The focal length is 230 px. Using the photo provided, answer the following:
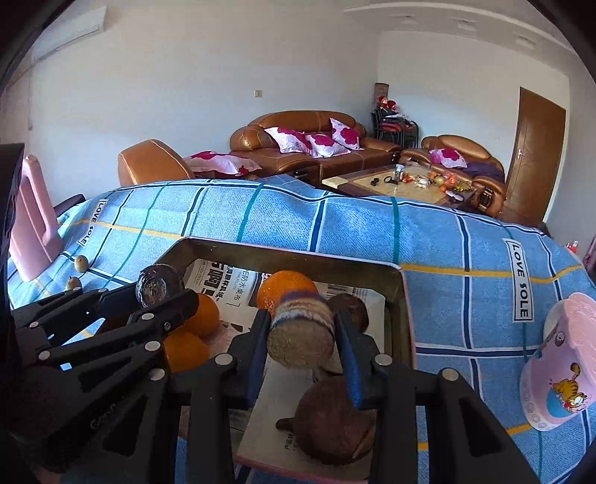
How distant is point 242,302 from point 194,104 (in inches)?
94.80

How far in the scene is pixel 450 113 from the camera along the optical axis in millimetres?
2574

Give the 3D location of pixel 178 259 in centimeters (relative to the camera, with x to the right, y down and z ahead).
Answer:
(-11.7, 0.3, 19.7)

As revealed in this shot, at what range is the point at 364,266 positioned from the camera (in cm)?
17.6

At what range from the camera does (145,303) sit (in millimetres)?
123

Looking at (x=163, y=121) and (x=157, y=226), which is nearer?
(x=157, y=226)

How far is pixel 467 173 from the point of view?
2.238 meters

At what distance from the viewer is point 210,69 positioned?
161.2 centimetres

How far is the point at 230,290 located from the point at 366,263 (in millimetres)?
122

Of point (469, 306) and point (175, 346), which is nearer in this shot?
point (175, 346)

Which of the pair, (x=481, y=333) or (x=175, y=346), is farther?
(x=481, y=333)

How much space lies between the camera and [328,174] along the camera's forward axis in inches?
80.20

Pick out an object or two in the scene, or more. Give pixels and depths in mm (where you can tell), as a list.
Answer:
- brown banded fruit [300,331]: 95 mm
- pink jug [33,219]
- pink cartoon cup [558,368]

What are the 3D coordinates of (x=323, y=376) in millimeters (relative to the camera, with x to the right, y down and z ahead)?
(13, 70, 120)

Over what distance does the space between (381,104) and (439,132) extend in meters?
1.077

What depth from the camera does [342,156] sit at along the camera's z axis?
2.215 m

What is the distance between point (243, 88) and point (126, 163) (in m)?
1.792

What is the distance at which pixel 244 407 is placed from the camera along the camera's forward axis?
6.2 cm
